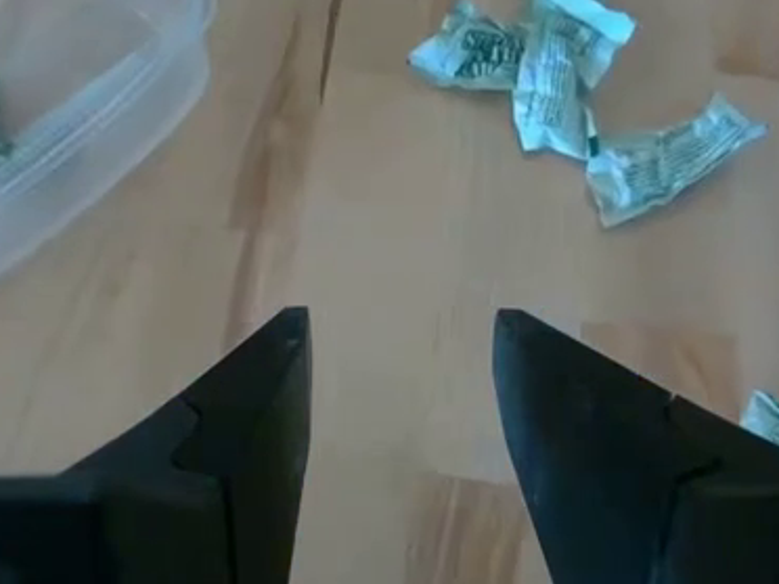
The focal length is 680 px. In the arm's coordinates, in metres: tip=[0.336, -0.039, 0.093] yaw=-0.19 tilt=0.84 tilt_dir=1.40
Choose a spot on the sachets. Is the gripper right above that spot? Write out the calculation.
Sachets: at (568, 47)
Going straight down, the gripper lands at: (387, 438)
Error right in the picture ≈ 0.060 m
Error up in the picture ≈ 0.116 m
Picture right, in the arm's axes = (cos(yaw), sin(yaw)) = (cos(-0.19), sin(-0.19)) = (0.982, -0.189)
Picture up, in the arm's axes = (-sin(yaw), cos(yaw)) = (0.189, 0.982)
Move = error right * picture right + error up * picture up = 0.060 * (0.982, -0.189) + 0.116 * (0.189, 0.982) = (0.081, 0.103) m
New position = tip + move = (0.336, -0.039) + (0.081, 0.103) = (0.417, 0.064) m
Distance to move = sqrt(0.081^2 + 0.103^2) = 0.131 m
Lined up (within 0.02 m)? 0.131 >= 0.02, so no
